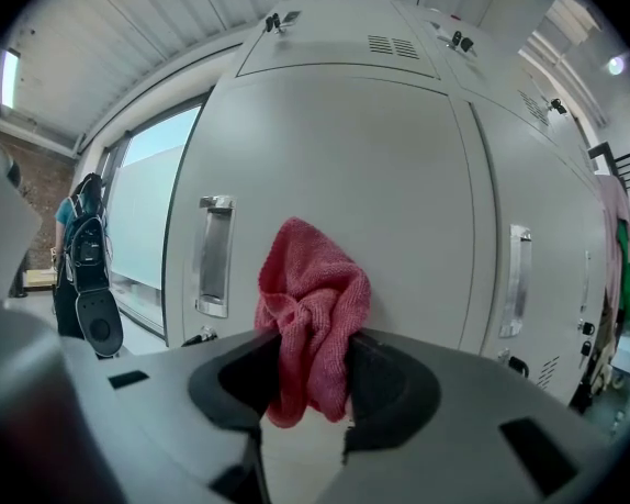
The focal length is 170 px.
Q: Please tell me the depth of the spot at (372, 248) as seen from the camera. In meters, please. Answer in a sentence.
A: Seen from the camera, the spot at (372, 248) lies at a depth of 0.115 meters.
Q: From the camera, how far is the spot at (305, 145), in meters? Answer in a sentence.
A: The distance between the lens and the spot at (305, 145) is 0.125 meters.
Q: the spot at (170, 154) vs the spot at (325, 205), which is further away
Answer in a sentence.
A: Comparing how far the spot at (170, 154) and the spot at (325, 205) are from the camera, the farther is the spot at (170, 154).
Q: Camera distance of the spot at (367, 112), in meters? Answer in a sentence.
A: The distance from the camera to the spot at (367, 112) is 0.120 meters.
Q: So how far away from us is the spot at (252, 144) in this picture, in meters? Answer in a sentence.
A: Measured from the camera, the spot at (252, 144) is 0.131 meters away.
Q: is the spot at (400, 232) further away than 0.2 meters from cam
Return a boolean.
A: False
